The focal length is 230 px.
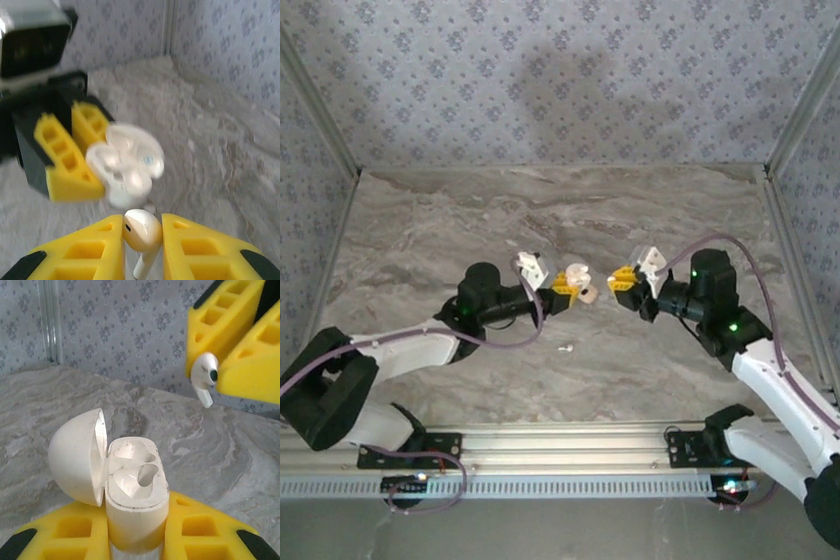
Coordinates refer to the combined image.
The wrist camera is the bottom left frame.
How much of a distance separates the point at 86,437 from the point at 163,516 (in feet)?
0.103

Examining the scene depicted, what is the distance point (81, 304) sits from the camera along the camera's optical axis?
2.205 feet

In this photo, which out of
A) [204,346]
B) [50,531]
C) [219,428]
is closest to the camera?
[50,531]

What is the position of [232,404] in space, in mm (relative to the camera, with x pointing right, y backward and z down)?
(259, -659, -44)

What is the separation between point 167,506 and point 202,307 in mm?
89

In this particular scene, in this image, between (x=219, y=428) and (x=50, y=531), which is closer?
(x=50, y=531)

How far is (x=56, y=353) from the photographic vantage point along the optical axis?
77.2 cm

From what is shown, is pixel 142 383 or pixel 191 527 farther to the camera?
pixel 142 383

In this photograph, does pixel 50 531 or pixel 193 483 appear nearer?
pixel 50 531

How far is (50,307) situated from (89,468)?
0.771 meters

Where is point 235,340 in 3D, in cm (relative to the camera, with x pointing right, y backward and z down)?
(4.4, -10.9, -3.7)

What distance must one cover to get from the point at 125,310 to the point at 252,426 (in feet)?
1.481

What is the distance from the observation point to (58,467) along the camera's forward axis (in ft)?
0.215

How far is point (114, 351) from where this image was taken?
0.710 metres

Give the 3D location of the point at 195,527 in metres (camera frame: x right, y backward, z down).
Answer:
(0.017, -0.070, 0.033)

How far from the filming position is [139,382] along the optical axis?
2.403 ft

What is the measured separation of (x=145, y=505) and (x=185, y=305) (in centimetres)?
61.6

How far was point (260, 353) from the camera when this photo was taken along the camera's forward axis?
0.289 ft

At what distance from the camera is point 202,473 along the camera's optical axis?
1.279 ft

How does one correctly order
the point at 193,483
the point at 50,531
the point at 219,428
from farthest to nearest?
the point at 219,428
the point at 193,483
the point at 50,531

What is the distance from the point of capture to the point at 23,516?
0.281 metres

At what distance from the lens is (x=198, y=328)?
10.0 cm

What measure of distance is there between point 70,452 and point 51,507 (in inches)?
10.79
